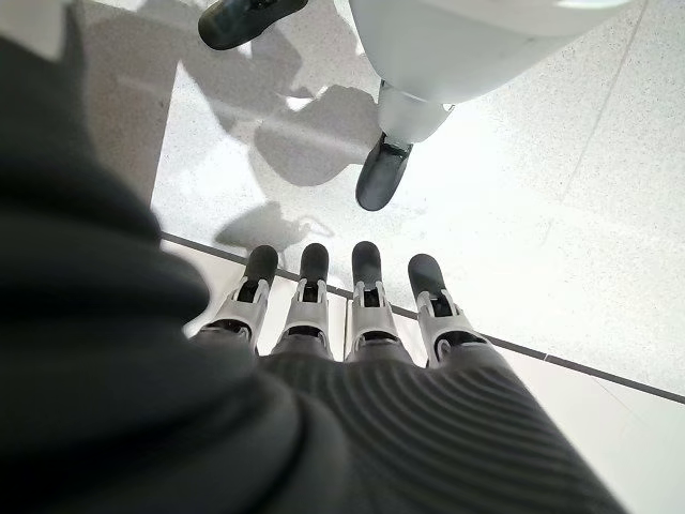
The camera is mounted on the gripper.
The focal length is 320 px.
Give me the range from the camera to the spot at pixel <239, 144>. 57.1 cm
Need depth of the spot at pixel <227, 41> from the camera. 50.5 cm
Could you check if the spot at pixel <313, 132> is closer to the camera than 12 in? no
